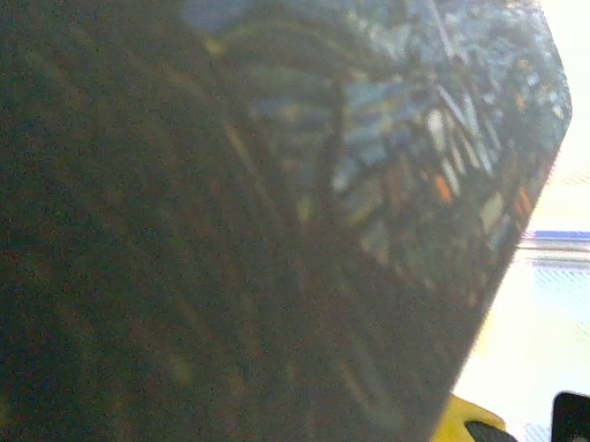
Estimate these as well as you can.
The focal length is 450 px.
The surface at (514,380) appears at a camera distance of 0.754m.
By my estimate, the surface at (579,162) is 0.659m from the camera.
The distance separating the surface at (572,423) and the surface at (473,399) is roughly 0.628m.
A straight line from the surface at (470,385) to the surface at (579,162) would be 0.394m long.
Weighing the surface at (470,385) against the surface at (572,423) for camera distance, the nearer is the surface at (572,423).
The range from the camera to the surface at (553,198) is 0.737m.
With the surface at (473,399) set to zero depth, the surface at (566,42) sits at -0.247m.
